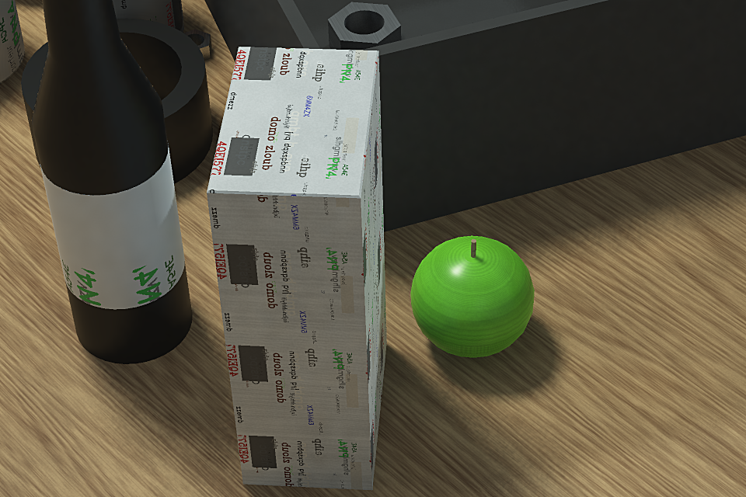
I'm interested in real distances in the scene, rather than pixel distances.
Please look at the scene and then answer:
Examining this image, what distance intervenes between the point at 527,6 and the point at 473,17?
0.116 ft

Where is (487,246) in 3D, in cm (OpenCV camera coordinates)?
(5.6, -0.1, 82.9)

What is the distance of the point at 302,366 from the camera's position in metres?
0.73

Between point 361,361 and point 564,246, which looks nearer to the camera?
point 361,361

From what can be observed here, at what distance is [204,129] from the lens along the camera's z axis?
0.96 metres

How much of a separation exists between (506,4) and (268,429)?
396mm

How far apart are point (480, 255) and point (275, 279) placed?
15.5 centimetres

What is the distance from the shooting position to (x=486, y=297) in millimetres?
813

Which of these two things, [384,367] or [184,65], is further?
[184,65]

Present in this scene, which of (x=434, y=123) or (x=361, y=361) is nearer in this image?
(x=361, y=361)

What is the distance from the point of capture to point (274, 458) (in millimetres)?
781

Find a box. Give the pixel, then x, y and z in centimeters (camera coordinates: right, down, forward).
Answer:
(302,263), at (-2.9, 0.6, 69.1)

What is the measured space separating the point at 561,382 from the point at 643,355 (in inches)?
1.79

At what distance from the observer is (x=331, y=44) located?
1.02 meters

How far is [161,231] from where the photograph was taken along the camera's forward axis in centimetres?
80.6

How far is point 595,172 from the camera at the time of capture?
0.94 metres

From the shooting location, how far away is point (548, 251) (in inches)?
35.60

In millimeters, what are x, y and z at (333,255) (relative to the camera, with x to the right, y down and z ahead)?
(-16, 3, 686)
